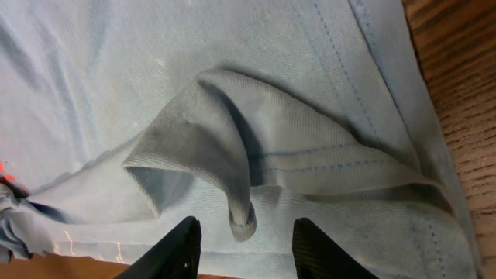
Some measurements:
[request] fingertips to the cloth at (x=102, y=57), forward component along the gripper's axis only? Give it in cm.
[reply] 7.8 cm forward.
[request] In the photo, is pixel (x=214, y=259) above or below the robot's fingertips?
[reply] In the photo, pixel (x=214, y=259) is below the robot's fingertips.
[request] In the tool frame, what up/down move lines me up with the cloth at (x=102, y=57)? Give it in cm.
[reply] It's 5.4 cm up.
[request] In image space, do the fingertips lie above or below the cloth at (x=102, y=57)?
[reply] In the picture, the fingertips are below the cloth at (x=102, y=57).
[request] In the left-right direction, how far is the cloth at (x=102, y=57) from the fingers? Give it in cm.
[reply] From here, 8.3 cm left.
